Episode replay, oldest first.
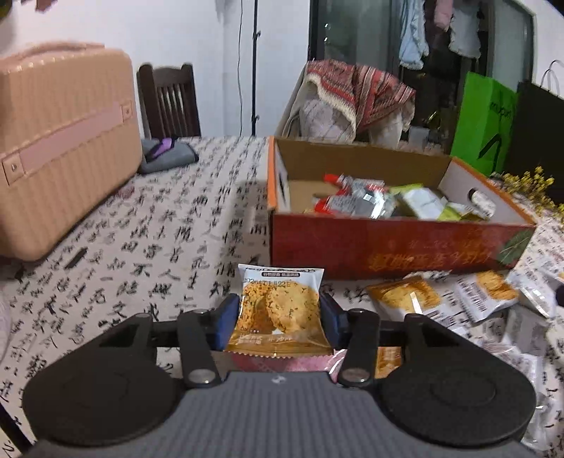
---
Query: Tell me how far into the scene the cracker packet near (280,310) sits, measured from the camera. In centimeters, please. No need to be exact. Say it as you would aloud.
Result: Fourteen centimetres
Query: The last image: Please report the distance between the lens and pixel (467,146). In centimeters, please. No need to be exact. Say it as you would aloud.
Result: Fifty-three centimetres
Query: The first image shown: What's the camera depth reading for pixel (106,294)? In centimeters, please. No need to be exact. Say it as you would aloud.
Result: Twenty centimetres
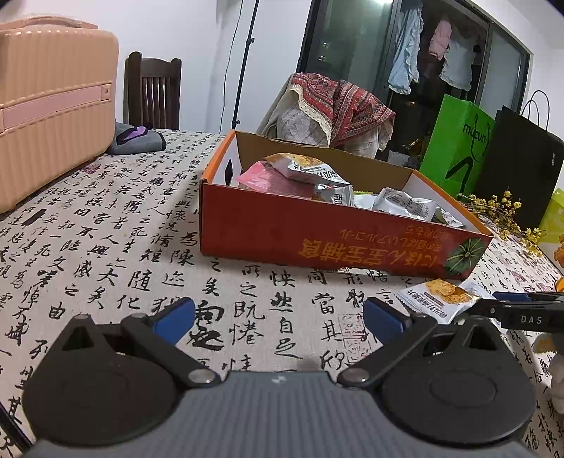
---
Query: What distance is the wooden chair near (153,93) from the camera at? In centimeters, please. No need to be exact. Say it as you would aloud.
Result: Seventy-eight centimetres
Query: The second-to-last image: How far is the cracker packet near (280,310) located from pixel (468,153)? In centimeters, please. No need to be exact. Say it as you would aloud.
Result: Sixty-seven centimetres
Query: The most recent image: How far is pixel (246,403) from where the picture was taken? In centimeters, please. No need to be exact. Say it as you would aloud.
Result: Five centimetres
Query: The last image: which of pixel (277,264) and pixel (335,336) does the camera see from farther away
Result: Pixel (277,264)
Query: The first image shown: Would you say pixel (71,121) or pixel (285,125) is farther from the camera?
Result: Pixel (285,125)
